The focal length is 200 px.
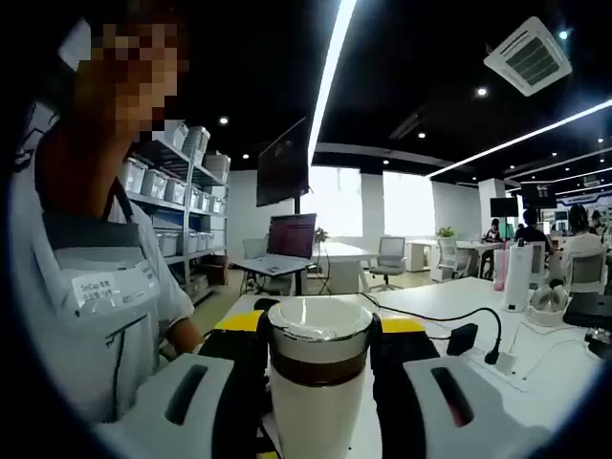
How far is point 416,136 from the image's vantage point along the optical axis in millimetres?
3411

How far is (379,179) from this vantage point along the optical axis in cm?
483.8

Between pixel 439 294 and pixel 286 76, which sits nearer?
pixel 439 294

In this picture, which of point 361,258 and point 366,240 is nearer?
point 361,258

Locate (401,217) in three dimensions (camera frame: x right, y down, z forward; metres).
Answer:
(2.116, -0.148, 4.748)

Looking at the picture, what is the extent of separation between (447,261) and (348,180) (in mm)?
2945

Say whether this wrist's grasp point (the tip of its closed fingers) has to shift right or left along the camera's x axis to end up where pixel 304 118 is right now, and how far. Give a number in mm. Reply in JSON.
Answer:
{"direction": "left", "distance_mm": 65}

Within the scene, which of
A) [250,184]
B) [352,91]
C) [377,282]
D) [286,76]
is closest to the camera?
[286,76]

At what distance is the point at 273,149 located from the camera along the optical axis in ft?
3.569

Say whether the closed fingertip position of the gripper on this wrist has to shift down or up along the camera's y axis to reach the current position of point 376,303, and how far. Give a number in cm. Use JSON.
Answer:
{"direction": "down", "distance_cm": 23.3}

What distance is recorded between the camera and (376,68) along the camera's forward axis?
1865 mm

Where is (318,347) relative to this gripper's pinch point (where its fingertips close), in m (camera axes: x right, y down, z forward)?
(-0.010, 0.001, -0.049)

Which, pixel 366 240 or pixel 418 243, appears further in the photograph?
pixel 366 240

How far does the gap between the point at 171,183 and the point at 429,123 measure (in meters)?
3.883

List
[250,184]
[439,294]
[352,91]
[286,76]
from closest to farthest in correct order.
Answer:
[439,294], [286,76], [352,91], [250,184]

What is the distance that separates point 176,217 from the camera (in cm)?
203.8

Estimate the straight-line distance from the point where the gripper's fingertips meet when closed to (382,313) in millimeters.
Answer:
544

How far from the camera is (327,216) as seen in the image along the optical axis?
4.596 meters

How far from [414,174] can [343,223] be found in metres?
2.442

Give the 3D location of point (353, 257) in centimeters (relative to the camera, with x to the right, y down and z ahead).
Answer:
(41.8, 38.7, 224.1)

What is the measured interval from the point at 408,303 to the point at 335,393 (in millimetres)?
685

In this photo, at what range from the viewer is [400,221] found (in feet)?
15.526

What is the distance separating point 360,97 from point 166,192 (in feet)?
9.163

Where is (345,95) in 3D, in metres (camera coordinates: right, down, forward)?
(0.430, -1.881, 2.517)

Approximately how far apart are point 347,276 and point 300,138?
83.45 inches

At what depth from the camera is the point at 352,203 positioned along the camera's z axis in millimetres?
4698

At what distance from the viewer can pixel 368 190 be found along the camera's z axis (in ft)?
15.686
